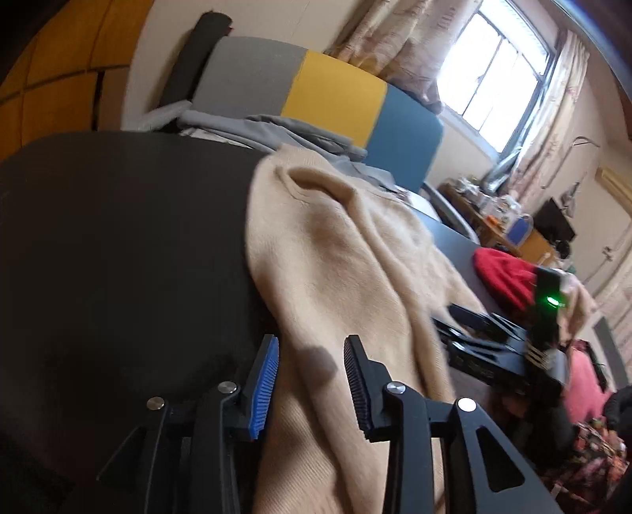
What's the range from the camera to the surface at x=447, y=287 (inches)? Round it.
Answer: approx. 12 inches
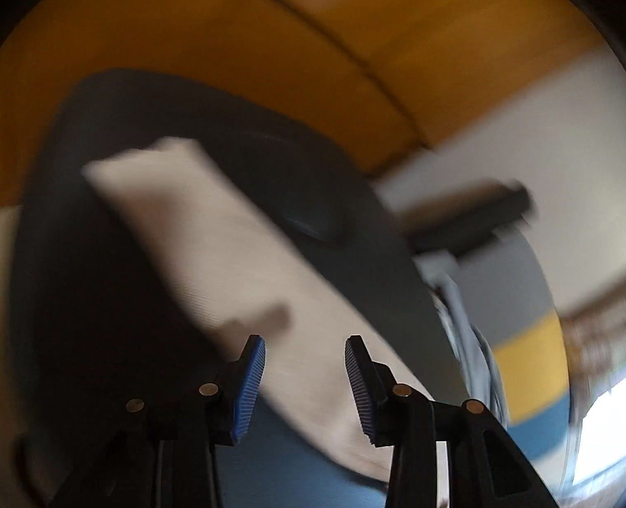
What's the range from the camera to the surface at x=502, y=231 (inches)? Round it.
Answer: approx. 32 inches
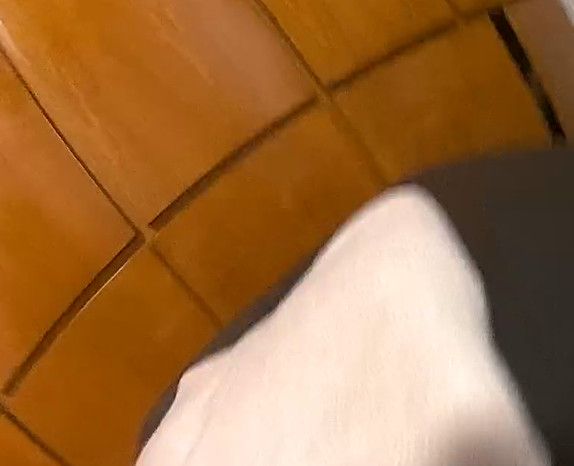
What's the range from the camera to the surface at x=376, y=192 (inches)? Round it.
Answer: approx. 33 inches
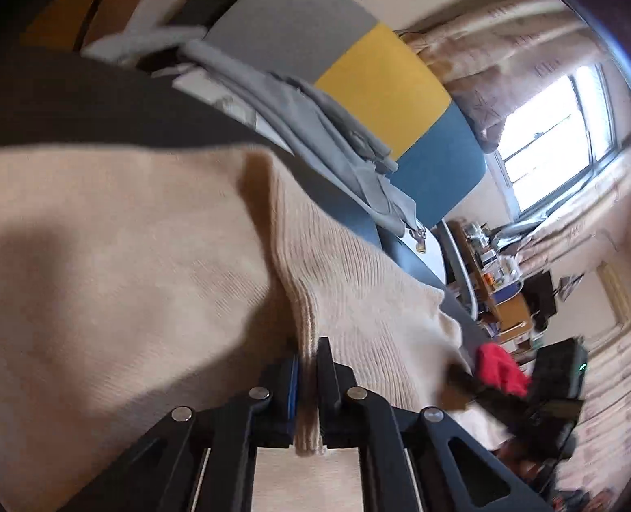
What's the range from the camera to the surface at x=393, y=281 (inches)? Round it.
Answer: approx. 9 inches
